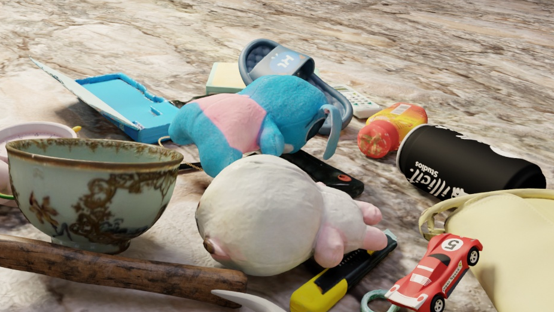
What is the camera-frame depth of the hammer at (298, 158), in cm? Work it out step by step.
Edge pixels: (174, 104), (362, 181)
Real size across the view ≈ 28.1 cm
Size in the image = √((362 − 174)² + (181 − 104)²) = 203 px
Focal length ≈ 550 px
Distance from the camera = focal length × real size / size in the image = 550 × 28.1 / 203 = 76.1 cm
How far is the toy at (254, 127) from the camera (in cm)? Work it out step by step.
Edge pixels: (170, 138), (339, 111)
Real size across the view ≈ 21.0 cm
Size in the image = √((339 − 170)² + (138 − 111)²) = 171 px
Distance from the camera = focal length × real size / size in the image = 550 × 21.0 / 171 = 67.5 cm
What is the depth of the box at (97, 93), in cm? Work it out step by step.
Edge pixels: (32, 58), (164, 136)
Real size across the view ≈ 22.9 cm
Size in the image = √((164 − 32)² + (136 − 58)²) = 153 px
Distance from the camera = focal length × real size / size in the image = 550 × 22.9 / 153 = 82.3 cm
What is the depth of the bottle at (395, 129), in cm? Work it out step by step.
Edge pixels: (362, 153), (416, 104)
Real size across the view ≈ 10.3 cm
Size in the image = √((416 − 362)² + (153 − 104)²) = 73 px
Distance from the camera = focal length × real size / size in the image = 550 × 10.3 / 73 = 77.6 cm
